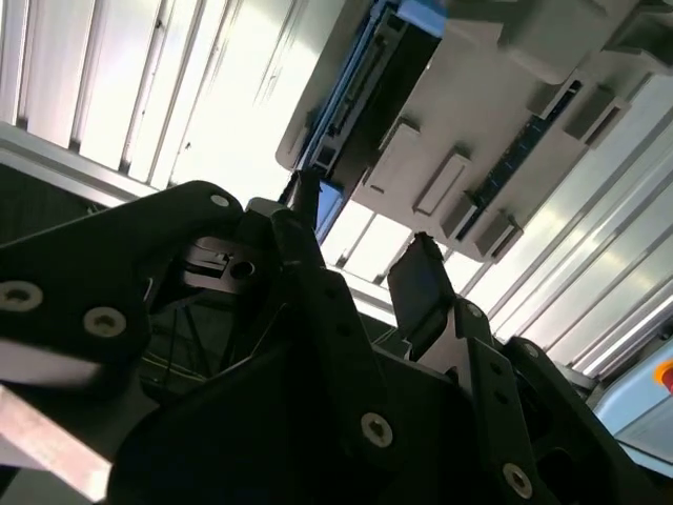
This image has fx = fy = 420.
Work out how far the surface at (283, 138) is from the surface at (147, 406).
0.275 meters
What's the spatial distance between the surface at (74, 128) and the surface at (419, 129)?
0.265 meters
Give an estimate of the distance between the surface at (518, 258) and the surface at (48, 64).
0.406 meters
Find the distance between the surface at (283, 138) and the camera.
0.316 meters
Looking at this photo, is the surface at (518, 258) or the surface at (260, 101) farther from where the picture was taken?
The surface at (518, 258)
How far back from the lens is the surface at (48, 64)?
0.296 meters
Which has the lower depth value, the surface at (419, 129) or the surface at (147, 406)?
The surface at (147, 406)
